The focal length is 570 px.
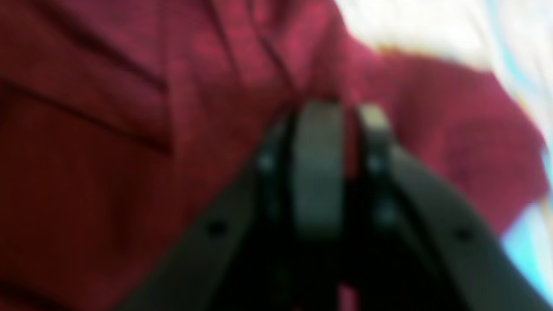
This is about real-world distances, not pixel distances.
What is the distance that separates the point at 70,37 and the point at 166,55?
25mm

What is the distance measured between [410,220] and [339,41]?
0.089 m

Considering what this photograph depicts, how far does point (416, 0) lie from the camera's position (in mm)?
185

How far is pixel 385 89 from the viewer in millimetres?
172

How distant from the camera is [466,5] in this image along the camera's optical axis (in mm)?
187

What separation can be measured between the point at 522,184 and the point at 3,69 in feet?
0.525

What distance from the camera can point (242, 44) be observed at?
0.531 feet

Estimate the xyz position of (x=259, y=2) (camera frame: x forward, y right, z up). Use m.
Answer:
(0.162, -0.004, 0.043)

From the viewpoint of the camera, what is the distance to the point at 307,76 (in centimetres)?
16.3

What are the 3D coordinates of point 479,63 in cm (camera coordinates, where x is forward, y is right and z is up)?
(18.9, 7.0, 3.2)

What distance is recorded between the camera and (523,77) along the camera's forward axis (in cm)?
19.1

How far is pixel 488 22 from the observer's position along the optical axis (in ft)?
0.617

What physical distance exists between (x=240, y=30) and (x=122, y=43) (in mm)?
32

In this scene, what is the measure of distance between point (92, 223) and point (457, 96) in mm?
116

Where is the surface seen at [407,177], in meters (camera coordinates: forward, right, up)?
(0.094, 0.022, -0.004)

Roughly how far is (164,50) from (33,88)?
0.118 ft

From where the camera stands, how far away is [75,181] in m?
0.161

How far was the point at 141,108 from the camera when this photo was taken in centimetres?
16.2
